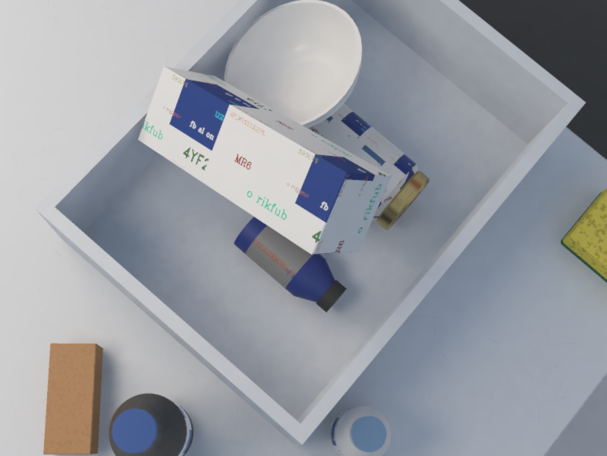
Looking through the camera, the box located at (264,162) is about 71 cm away.
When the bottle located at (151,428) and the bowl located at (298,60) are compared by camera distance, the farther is the bowl.
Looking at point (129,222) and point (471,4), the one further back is point (471,4).
